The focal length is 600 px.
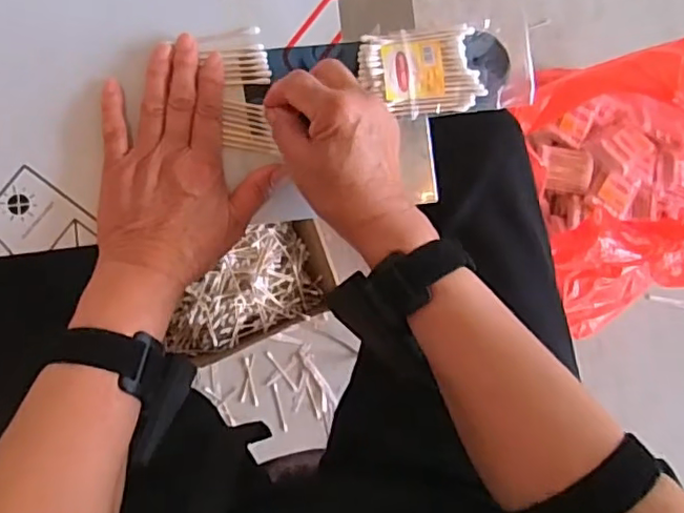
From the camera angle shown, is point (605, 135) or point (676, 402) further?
point (676, 402)

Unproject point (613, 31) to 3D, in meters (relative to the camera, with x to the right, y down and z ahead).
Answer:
(0.429, -0.366, 0.954)

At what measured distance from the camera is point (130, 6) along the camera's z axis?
39.0 cm

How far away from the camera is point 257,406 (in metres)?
0.879

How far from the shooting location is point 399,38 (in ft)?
1.379

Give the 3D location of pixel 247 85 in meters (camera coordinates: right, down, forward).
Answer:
(-0.069, -0.124, 0.413)

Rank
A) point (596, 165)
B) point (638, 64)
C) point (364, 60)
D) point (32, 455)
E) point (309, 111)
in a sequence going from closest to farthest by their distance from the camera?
point (32, 455), point (309, 111), point (364, 60), point (638, 64), point (596, 165)

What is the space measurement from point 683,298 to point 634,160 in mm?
289

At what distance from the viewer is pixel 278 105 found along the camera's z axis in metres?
0.383

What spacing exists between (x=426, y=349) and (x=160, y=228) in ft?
0.587

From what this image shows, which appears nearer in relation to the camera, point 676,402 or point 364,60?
point 364,60

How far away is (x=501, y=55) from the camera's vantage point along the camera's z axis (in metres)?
0.433

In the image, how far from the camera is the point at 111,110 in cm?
38.4

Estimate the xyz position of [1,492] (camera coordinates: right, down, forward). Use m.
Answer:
(-0.157, 0.106, 0.279)

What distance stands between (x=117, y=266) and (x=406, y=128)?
0.225 metres

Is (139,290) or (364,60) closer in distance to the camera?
(139,290)

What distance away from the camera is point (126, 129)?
38.7 cm

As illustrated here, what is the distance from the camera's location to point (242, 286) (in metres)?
0.795

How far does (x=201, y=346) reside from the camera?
81.1 centimetres

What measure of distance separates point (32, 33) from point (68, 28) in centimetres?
2.4

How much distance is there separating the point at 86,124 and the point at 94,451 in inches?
8.26

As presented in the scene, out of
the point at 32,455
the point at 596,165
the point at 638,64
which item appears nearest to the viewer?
the point at 32,455

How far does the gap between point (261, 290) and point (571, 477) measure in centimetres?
54.2
